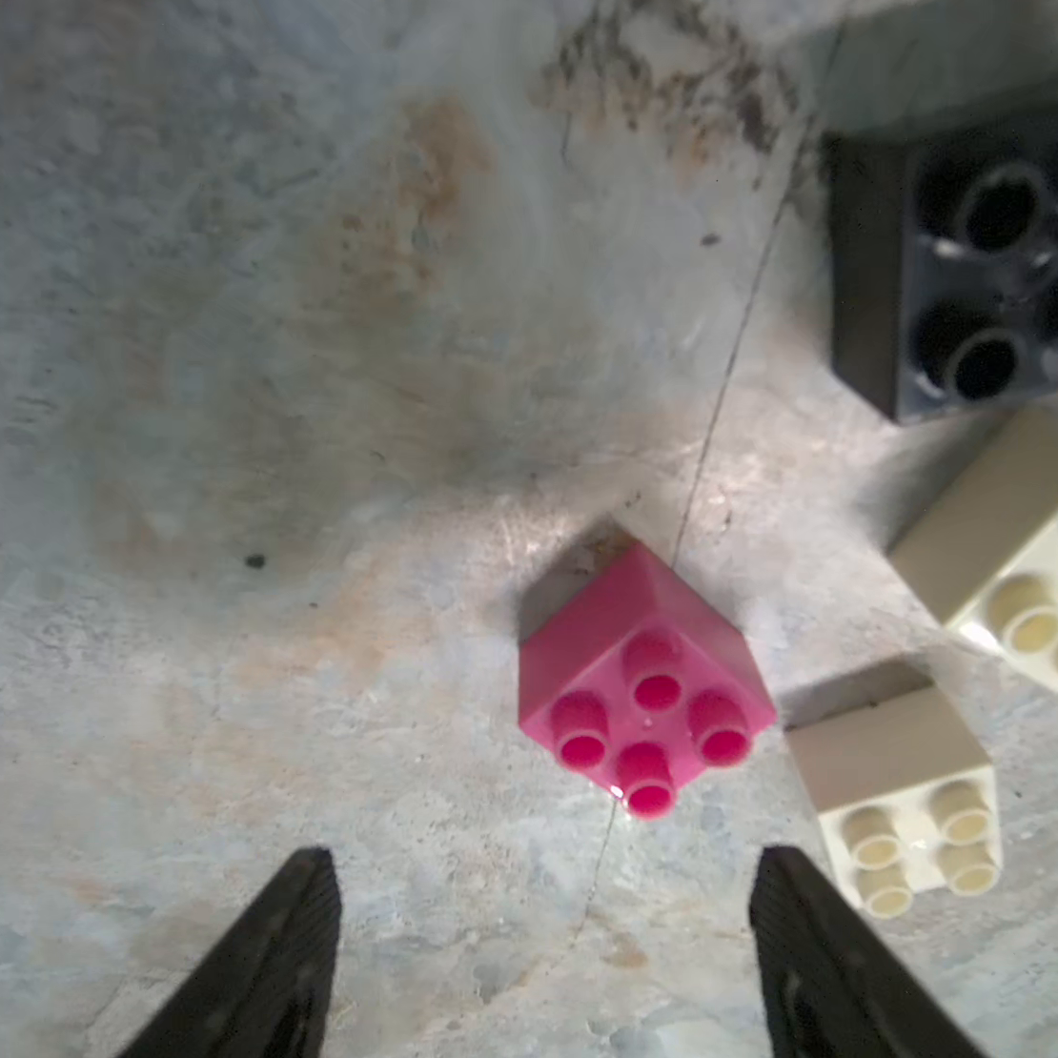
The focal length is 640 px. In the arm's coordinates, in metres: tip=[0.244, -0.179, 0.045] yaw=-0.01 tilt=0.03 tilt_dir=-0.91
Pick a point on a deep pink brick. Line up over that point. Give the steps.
Deep pink brick: pixel (644, 700)
Where the gripper would land: (538, 686)
Gap right in the picture ≈ 0.017 m
Gap up in the picture ≈ 0.018 m, after correcting for the viewing angle (in raw pixels, the point is below the landing spot)
Picture right, in the arm's axes = (cos(yaw), sin(yaw)) = (cos(-0.01), sin(-0.01)) = (1.000, -0.010)
Picture up, in the arm's axes = (-sin(yaw), cos(yaw)) = (0.010, 1.000)
Move = gap right × picture right + gap up × picture up = 0.017 × (1.000, -0.010) + 0.018 × (0.010, 1.000) = (0.017, 0.018) m
Goal = tip + move = (0.244, -0.179) + (0.017, 0.018) = (0.261, -0.161) m
Length of the move = √(0.017² + 0.018²) = 0.025 m
Lined up before the move (within 0.02 m)? 0.025 ≥ 0.02, so no
